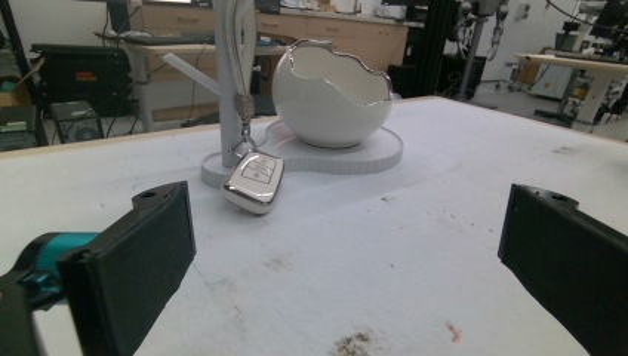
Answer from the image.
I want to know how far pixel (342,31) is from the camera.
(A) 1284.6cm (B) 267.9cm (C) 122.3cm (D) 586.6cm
B
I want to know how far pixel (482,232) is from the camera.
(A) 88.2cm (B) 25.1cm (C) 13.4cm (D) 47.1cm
B
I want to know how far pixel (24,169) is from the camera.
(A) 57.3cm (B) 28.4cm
B
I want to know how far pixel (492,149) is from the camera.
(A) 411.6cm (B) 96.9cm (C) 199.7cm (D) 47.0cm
D
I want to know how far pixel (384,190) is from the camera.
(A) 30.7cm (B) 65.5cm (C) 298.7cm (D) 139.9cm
A
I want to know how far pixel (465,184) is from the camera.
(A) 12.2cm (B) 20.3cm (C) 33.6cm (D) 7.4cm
C
